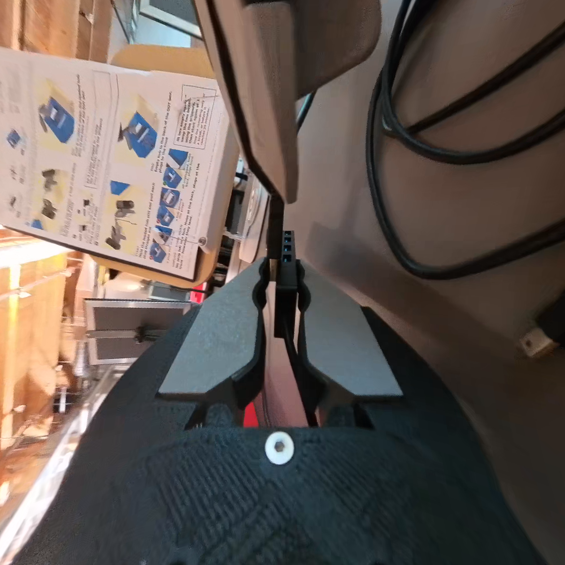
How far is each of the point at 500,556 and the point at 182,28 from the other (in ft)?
3.376

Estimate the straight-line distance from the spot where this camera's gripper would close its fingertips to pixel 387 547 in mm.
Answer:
129

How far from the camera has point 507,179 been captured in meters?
0.085

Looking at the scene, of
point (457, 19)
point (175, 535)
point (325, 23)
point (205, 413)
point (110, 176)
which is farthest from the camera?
point (110, 176)

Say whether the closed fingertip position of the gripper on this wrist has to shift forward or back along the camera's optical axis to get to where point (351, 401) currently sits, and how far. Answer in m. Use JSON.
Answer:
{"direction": "back", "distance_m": 0.089}

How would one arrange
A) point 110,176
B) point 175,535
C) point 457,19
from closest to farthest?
point 175,535 < point 457,19 < point 110,176

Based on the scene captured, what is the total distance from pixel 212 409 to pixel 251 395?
0.018 m

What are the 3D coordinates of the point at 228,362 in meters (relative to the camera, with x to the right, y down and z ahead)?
(-0.017, 0.024, 0.072)

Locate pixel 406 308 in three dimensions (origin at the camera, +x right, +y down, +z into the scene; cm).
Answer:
(6.0, 1.3, 11.5)

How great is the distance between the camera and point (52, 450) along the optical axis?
439.1 centimetres

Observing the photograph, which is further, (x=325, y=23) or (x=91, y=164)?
(x=91, y=164)

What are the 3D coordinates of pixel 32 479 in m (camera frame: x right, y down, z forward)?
(-4.119, 3.243, 3.902)

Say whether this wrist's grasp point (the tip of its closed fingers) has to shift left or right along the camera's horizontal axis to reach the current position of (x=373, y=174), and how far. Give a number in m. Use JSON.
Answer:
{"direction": "right", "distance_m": 0.057}

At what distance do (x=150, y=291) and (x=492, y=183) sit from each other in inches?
85.16

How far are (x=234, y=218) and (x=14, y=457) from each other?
20.895 feet

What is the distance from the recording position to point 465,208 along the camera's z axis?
97 millimetres

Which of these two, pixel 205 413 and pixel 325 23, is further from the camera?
pixel 325 23

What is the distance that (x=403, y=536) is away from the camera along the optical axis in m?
0.039

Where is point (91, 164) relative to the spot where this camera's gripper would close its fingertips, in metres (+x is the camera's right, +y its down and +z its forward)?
(-0.306, -0.174, 0.228)

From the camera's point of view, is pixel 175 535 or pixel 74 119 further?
pixel 74 119

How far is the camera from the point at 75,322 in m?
4.824

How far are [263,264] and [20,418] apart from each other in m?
6.969

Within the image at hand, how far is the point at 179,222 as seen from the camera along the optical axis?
355 millimetres

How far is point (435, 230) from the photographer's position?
10.8cm

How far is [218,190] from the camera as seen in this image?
32.7 cm

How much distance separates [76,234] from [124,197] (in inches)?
4.36

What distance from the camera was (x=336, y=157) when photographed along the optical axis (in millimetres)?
207
